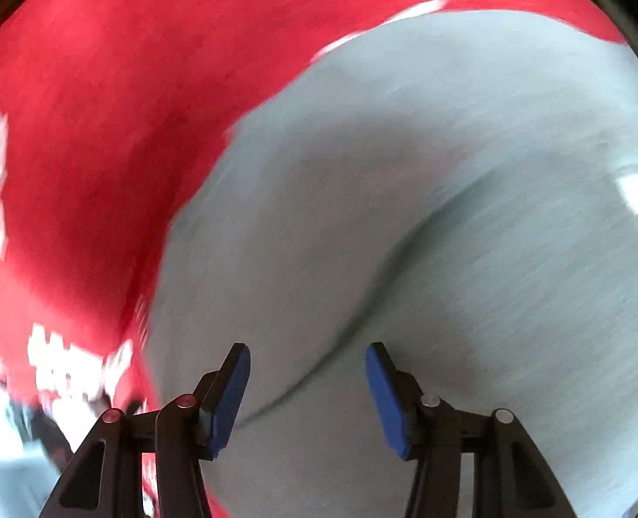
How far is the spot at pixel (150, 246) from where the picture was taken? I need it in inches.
10.3 in from the camera.

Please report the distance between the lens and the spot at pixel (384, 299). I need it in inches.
It's 5.0 in away.

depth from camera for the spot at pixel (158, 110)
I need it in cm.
Around 15.1 cm.

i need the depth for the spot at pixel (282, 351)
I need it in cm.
Somewhere near 15.5 cm.

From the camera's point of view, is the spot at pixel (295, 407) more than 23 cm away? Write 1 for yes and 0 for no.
0

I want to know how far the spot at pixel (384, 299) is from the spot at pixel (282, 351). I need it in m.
roughly 0.071 m

